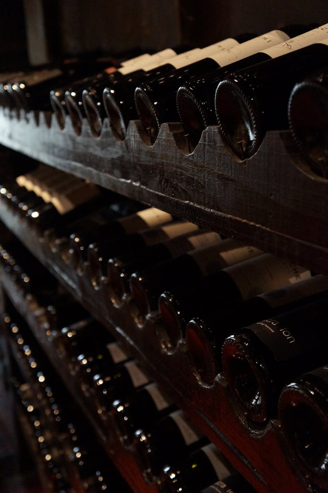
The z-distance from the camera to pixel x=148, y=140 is 882 millimeters.
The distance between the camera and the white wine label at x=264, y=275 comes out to 916 millimeters.
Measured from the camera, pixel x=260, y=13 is 1103 millimeters away.
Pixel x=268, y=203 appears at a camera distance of 693 millimeters.
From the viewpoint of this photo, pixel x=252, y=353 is 748 millimeters away.
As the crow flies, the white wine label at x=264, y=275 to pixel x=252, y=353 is 183 millimeters.
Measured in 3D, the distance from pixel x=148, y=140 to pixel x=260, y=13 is 329 millimeters.
